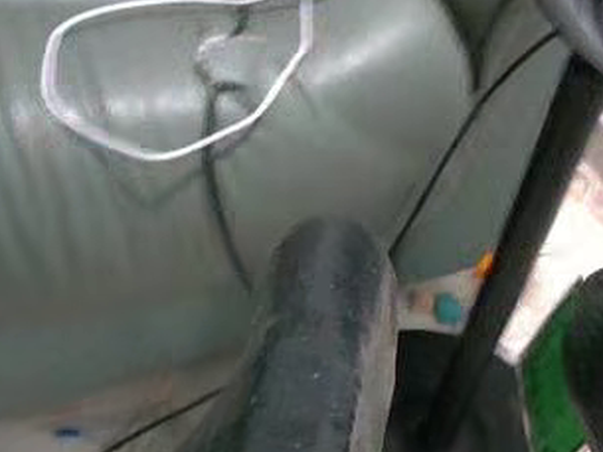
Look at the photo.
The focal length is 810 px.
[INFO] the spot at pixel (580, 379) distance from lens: 9.4 cm
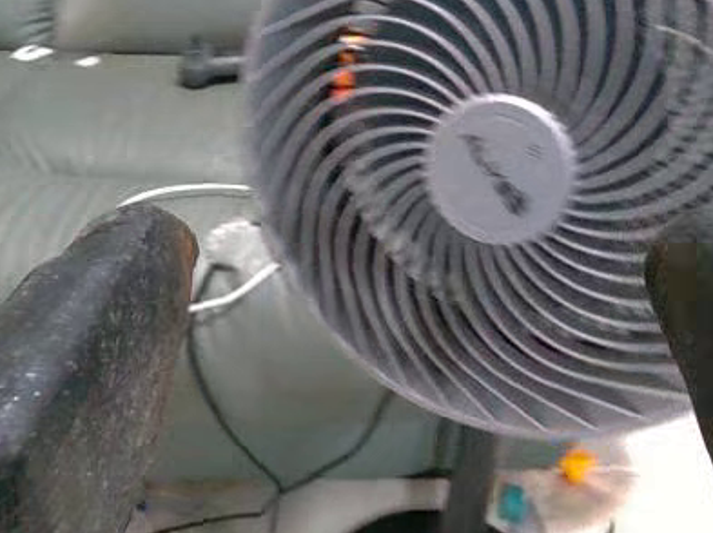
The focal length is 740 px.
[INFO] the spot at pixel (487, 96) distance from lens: 26.3 cm
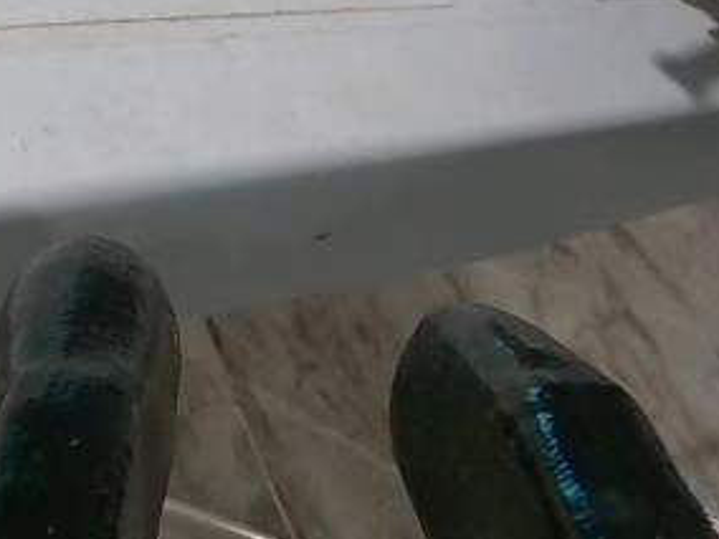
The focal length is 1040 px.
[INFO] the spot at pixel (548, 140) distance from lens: 19.5 cm
